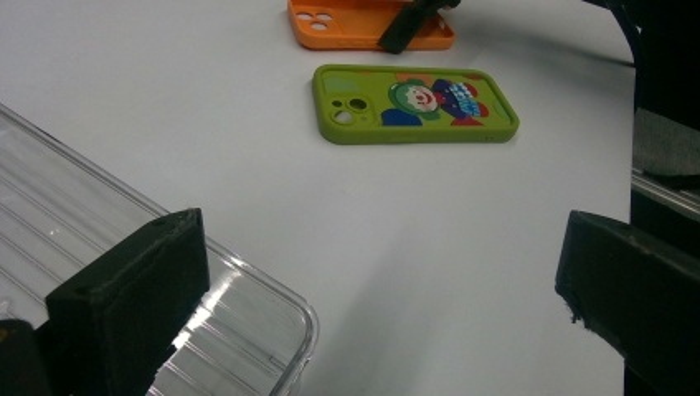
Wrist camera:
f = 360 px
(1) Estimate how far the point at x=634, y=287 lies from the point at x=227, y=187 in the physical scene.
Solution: Approximately 189 mm
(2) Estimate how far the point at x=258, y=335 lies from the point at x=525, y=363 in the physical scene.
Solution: Approximately 129 mm
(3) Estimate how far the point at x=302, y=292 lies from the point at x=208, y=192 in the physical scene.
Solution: Approximately 80 mm
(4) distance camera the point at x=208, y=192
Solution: Approximately 203 mm
